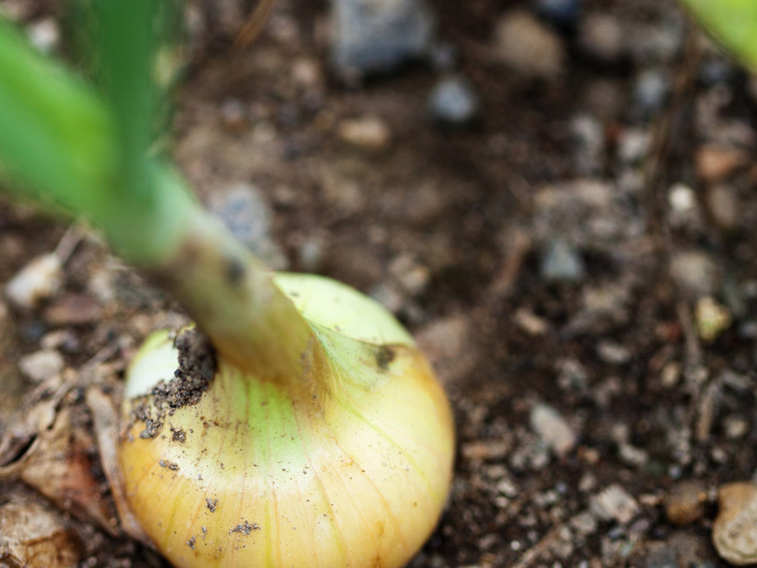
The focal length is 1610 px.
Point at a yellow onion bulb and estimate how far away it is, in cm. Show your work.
Position in the image: (289, 455)
Edge pixels: (125, 493), (449, 421)
Size in pixels = √((449 − 125)² + (493 − 421)²) = 332 px
Physical size ≈ 6.9 cm
Depth = focal length × physical size / size in pixels = 1610 × 6.9 / 332 = 33.5 cm
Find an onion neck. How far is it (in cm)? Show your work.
Position in the image: (221, 287)
Edge pixels: (145, 203), (312, 383)
Size in pixels = √((312 − 145)² + (383 − 203)²) = 246 px
Physical size ≈ 4.5 cm
Depth = focal length × physical size / size in pixels = 1610 × 4.5 / 246 = 29.5 cm
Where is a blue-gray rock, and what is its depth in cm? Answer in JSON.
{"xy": [377, 24], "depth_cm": 43.4}
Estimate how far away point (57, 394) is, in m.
0.376
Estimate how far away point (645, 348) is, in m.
0.393
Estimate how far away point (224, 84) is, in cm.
43.4
